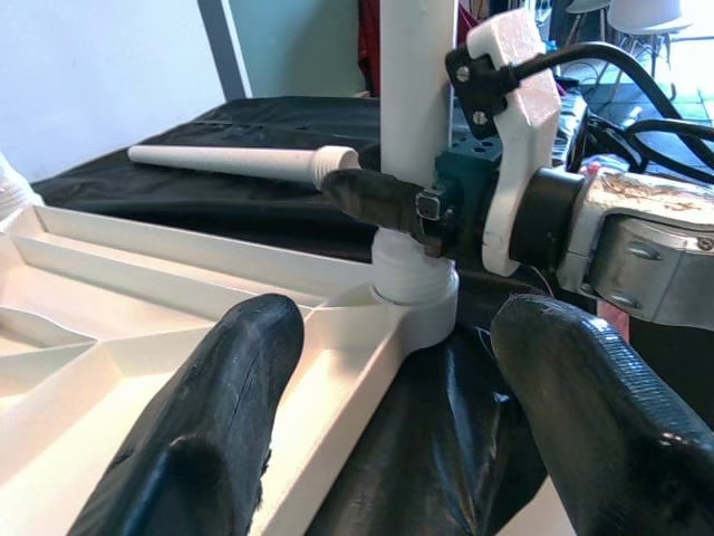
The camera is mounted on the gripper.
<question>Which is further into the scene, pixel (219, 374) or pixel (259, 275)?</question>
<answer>Pixel (259, 275)</answer>
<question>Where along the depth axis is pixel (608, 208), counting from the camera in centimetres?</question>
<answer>18.6 centimeters</answer>
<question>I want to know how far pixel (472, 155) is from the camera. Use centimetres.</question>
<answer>20.1 centimeters</answer>
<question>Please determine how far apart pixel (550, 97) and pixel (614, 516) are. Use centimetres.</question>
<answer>17.9 centimeters</answer>
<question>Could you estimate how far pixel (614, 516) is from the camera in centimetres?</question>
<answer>6.4 centimeters</answer>
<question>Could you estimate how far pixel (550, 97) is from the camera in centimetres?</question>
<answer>19.6 centimeters</answer>
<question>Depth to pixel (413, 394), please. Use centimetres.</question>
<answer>24.0 centimeters</answer>
